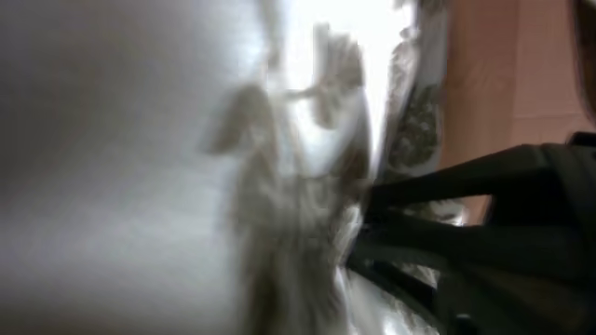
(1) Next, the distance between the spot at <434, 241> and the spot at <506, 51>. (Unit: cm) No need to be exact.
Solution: 65 cm
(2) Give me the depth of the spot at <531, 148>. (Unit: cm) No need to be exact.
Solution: 11 cm
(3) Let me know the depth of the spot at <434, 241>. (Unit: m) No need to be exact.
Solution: 0.10 m
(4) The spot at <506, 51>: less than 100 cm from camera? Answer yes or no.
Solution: yes
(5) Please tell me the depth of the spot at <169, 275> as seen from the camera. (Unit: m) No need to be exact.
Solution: 0.09 m
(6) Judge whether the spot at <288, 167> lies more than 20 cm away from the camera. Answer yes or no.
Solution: no
